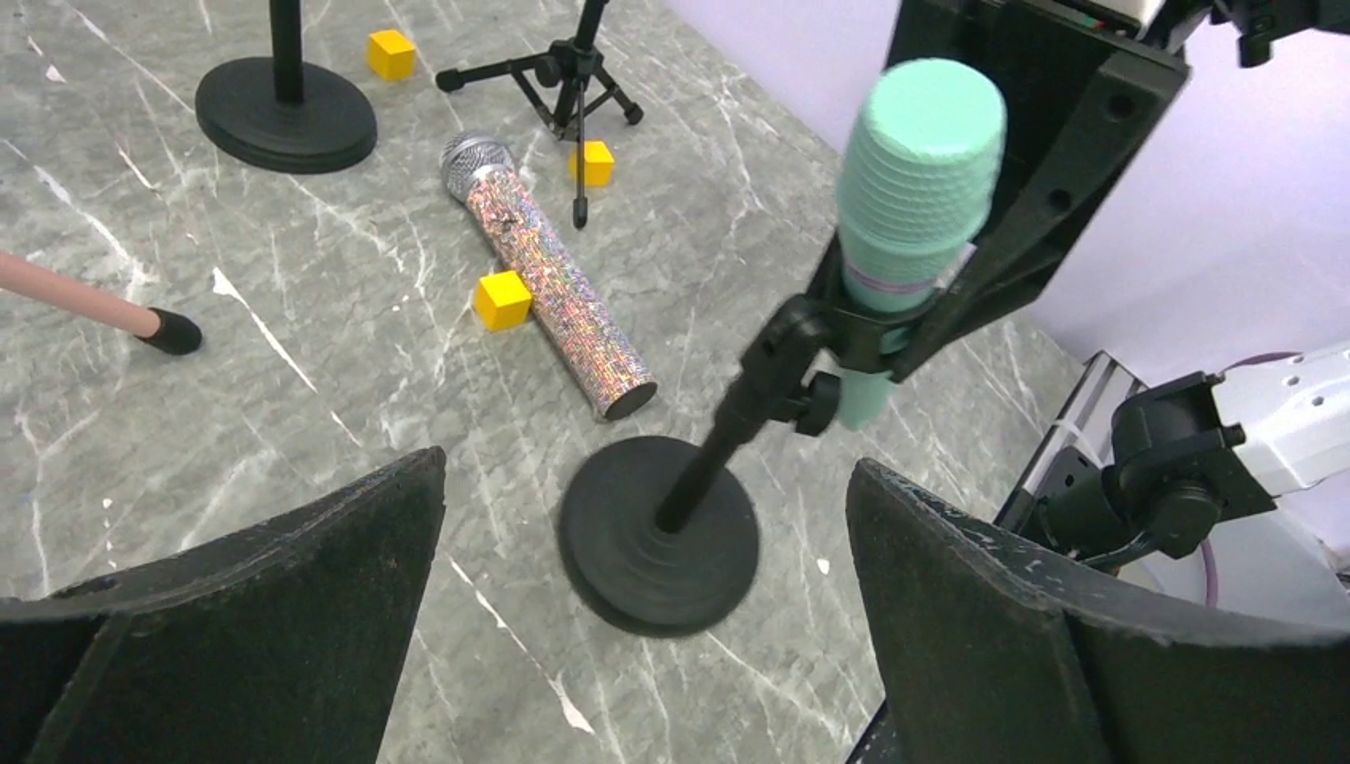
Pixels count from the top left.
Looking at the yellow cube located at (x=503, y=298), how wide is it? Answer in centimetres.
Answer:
3.5 centimetres
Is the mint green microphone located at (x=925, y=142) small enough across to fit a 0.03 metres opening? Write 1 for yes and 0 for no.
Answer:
0
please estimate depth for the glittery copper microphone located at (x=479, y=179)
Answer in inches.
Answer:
18.0 inches
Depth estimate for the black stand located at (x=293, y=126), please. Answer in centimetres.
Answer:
45.3 centimetres
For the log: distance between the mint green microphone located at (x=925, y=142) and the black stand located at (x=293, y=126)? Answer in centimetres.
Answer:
43.5 centimetres
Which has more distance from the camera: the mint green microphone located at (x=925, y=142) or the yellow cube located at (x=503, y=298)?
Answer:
the yellow cube
